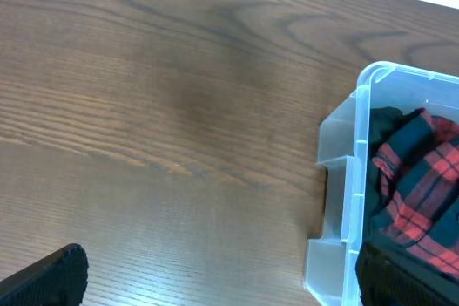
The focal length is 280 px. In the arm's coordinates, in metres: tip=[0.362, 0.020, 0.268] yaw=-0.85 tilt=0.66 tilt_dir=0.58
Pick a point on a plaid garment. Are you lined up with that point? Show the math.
Plaid garment: at (433, 159)
Going straight down, the gripper lands at: (190, 226)
Gap right in the image ≈ 0.250 m
Gap up in the image ≈ 0.074 m
Image right, in the arm's axes = (cos(yaw), sin(yaw)) = (cos(-0.85), sin(-0.85)) = (0.660, -0.751)
Image up, in the arm's axes = (-sin(yaw), cos(yaw)) = (0.751, 0.660)
Move = gap right · image right + gap up · image up = 0.250 · (0.660, -0.751) + 0.074 · (0.751, 0.660) = (0.221, -0.139) m
Goal = tip + move = (0.362, 0.020) + (0.221, -0.139) = (0.583, -0.119) m
Distance to move = √(0.221² + (-0.139)²) = 0.261 m
Lined up (within 0.02 m)? 0.261 ≥ 0.02, so no
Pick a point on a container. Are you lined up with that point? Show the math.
Container: at (396, 85)
Going straight down, the gripper lands at: (190, 226)
Gap right in the image ≈ 0.213 m
Gap up in the image ≈ 0.153 m
Image right, in the arm's axes = (cos(yaw), sin(yaw)) = (cos(-0.85), sin(-0.85)) = (0.660, -0.751)
Image up, in the arm's axes = (-sin(yaw), cos(yaw)) = (0.751, 0.660)
Move = gap right · image right + gap up · image up = 0.213 · (0.660, -0.751) + 0.153 · (0.751, 0.660) = (0.255, -0.059) m
Goal = tip + move = (0.362, 0.020) + (0.255, -0.059) = (0.617, -0.039) m
Distance to move = √(0.255² + (-0.059)²) = 0.262 m
Lined up (within 0.02 m)? 0.262 ≥ 0.02, so no
